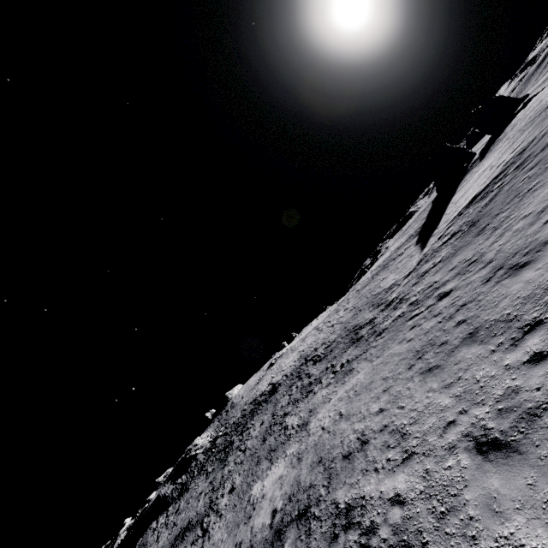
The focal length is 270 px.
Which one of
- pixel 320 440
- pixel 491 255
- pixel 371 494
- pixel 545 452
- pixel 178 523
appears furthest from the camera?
pixel 178 523

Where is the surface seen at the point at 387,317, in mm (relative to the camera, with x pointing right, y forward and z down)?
(7984, 19281, 3043)

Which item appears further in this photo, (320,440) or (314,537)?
(320,440)

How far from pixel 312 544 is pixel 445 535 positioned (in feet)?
16.2

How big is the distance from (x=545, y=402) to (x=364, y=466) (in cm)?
544

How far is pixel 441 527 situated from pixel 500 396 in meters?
2.63

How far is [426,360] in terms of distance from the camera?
9.49 m

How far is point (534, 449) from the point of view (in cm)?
411

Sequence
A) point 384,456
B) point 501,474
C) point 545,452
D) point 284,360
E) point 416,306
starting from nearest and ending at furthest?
1. point 545,452
2. point 501,474
3. point 384,456
4. point 416,306
5. point 284,360

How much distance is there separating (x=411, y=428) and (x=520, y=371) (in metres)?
3.25

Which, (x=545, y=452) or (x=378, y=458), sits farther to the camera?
(x=378, y=458)

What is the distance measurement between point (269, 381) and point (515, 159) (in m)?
42.7

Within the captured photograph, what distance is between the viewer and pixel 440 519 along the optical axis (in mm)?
4676

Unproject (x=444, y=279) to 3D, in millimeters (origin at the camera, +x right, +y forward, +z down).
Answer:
(8631, 13844, 281)

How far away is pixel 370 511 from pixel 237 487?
64.5 feet

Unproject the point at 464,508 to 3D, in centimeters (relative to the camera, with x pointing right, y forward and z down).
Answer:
(308, 443, 379)

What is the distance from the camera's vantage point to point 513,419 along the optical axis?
15.8 ft

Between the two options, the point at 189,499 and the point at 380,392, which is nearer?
the point at 380,392

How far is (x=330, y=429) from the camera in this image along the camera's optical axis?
1296 cm

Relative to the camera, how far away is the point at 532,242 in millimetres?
8586

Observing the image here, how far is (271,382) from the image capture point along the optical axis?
45688 millimetres

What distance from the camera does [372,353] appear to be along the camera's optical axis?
1628cm

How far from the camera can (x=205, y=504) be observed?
25859 mm
